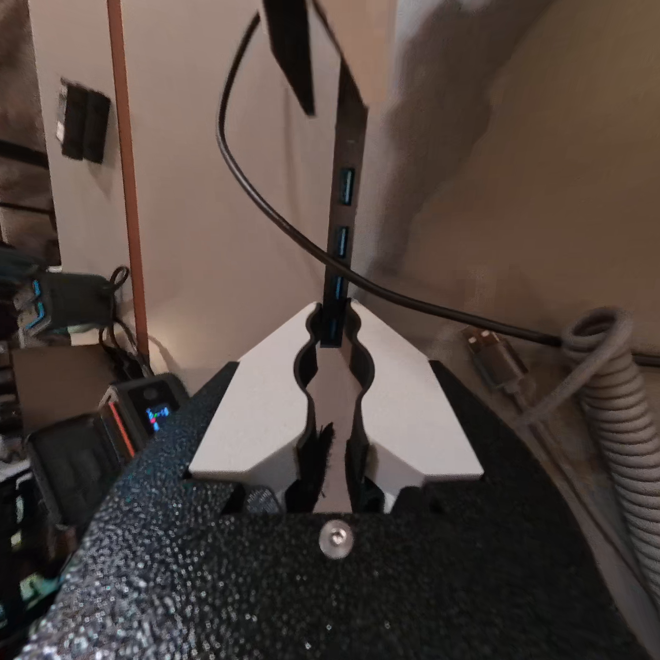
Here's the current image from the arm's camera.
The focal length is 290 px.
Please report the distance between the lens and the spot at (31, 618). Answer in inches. 58 inches.
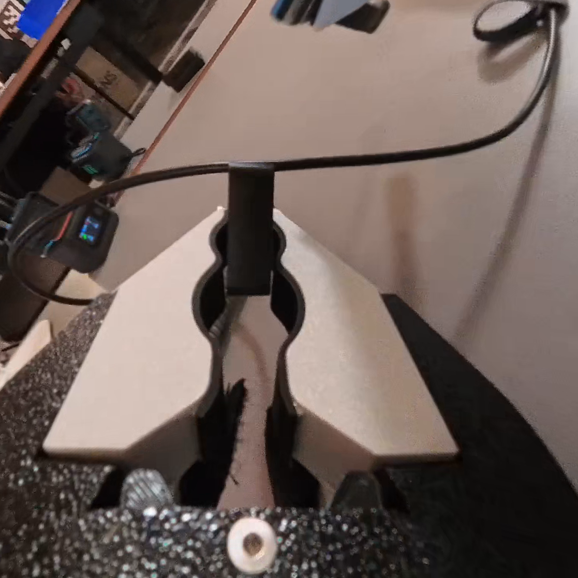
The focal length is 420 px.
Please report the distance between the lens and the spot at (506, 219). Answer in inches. 7 inches.
